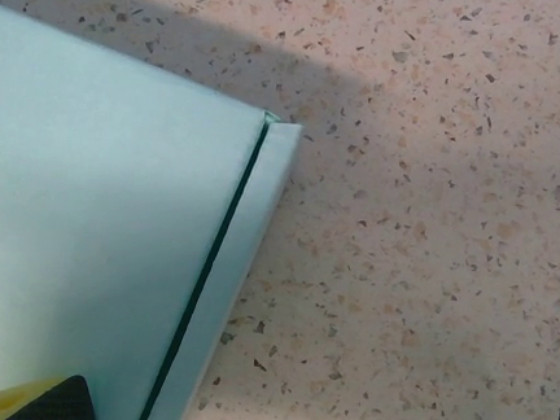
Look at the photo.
what depth is the bare speckled beige tabletop at (485, 158) at
Measure in m.
Answer:
0.143 m
How far back from the lens is the spot at pixel (472, 176)? Measure in m.
Answer:
0.142 m
Is the spot at pixel (152, 411) or is the spot at pixel (419, 254) the farther one from the camera?
Answer:
The spot at pixel (419, 254)
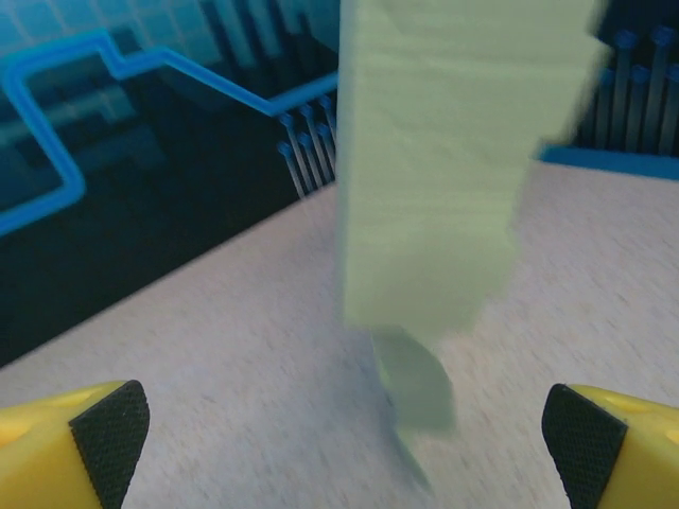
what depth is the spot at pixel (607, 185) at
Measure in m.
Answer:
0.462 m
How far back from the lens is the spot at pixel (552, 434)? Measure in m.
Answer:
0.090 m
